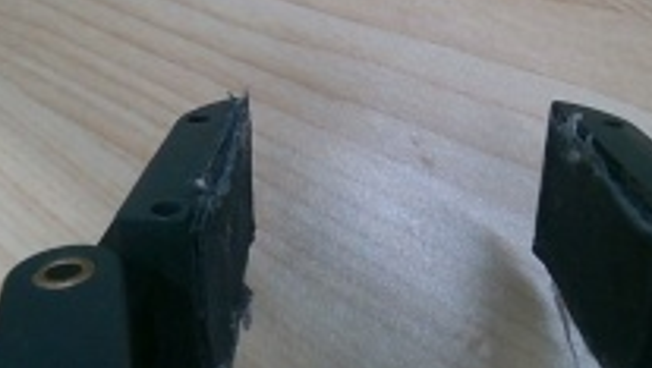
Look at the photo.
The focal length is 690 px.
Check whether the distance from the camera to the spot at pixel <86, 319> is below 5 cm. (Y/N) N
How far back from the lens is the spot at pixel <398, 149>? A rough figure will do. about 13 cm
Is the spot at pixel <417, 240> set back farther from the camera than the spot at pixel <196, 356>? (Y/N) Y
